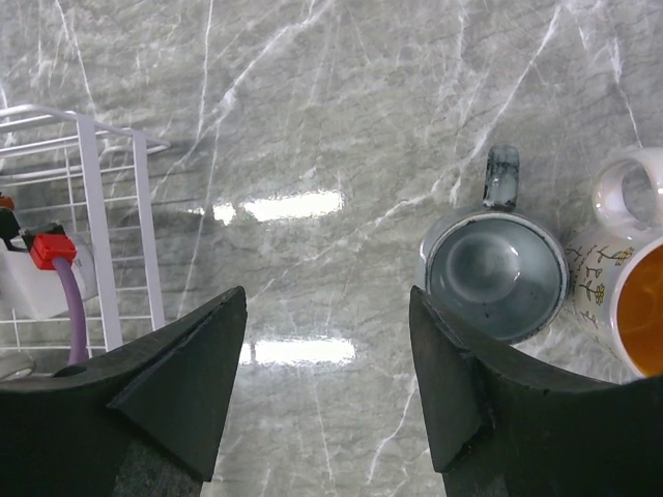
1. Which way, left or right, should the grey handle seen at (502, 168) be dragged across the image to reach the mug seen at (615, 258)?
right
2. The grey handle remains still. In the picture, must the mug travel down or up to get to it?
up
